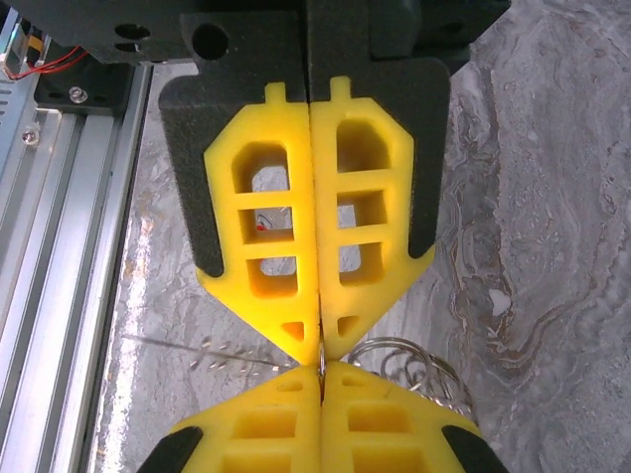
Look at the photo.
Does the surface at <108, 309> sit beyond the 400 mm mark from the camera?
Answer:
no
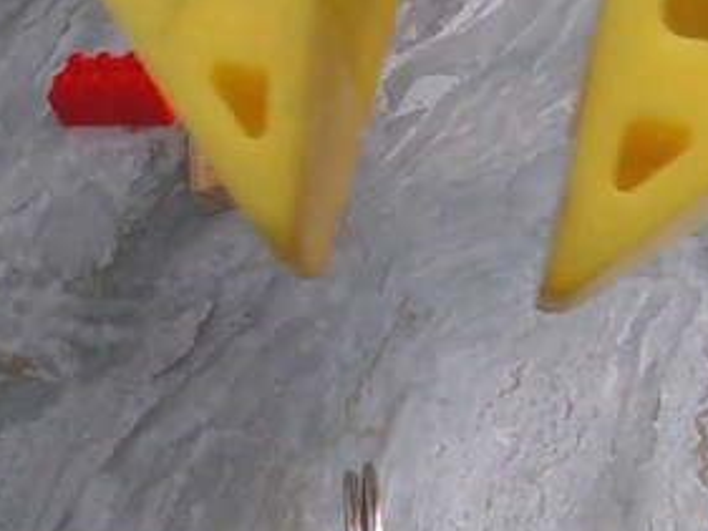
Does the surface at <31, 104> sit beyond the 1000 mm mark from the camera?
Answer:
no
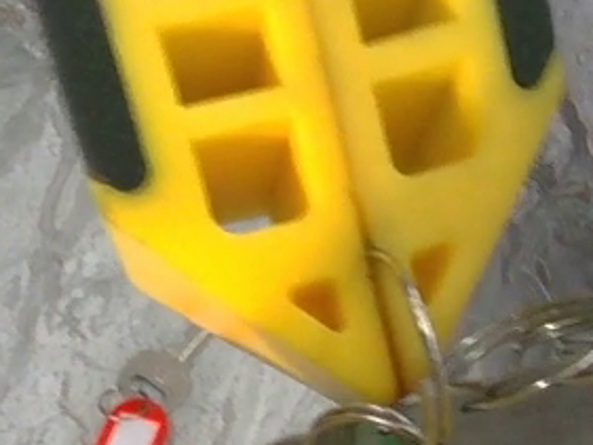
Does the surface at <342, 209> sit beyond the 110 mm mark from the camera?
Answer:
no
